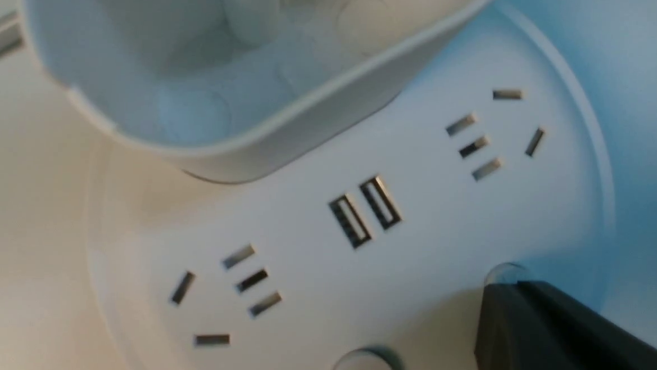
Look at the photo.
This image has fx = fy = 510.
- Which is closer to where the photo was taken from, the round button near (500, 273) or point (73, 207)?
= round button near (500, 273)
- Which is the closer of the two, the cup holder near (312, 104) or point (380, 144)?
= cup holder near (312, 104)
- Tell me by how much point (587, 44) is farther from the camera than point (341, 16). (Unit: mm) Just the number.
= 30
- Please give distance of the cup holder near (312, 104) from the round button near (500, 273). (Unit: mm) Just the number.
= 73
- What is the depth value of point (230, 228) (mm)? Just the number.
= 118
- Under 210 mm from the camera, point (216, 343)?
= Yes
